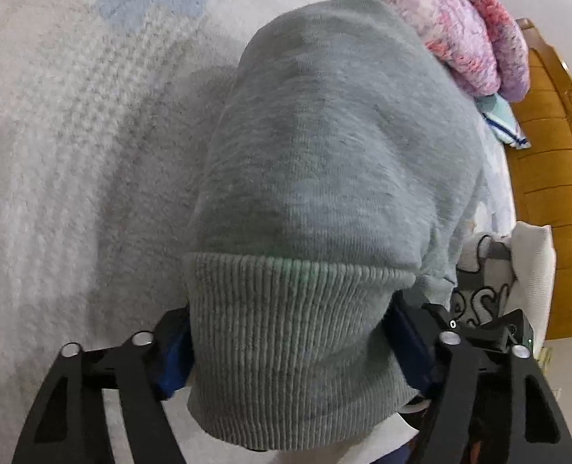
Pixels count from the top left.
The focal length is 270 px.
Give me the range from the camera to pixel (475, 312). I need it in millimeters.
Roughly 299 millimeters.
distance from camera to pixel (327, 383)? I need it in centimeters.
About 7.0 centimeters.
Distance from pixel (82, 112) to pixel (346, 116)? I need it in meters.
roughly 0.114 meters
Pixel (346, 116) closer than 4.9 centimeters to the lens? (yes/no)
No.
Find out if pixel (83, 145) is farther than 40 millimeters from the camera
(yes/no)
Yes.
